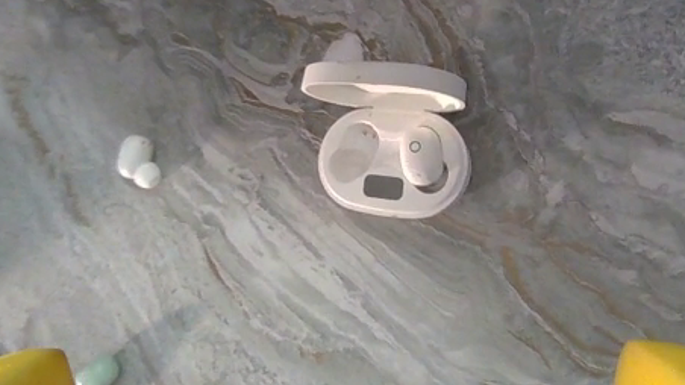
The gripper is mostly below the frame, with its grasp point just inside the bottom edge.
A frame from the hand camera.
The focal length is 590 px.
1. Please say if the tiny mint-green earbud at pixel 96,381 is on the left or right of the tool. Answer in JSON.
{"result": "left"}
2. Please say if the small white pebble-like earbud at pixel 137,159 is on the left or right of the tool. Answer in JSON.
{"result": "left"}
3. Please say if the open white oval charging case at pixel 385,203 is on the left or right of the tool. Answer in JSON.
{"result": "right"}
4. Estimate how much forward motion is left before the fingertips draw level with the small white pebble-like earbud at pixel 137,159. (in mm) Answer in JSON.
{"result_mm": 187}
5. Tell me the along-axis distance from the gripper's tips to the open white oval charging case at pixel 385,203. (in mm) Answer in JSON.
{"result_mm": 122}
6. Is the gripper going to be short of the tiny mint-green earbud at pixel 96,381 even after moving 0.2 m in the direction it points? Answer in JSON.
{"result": false}
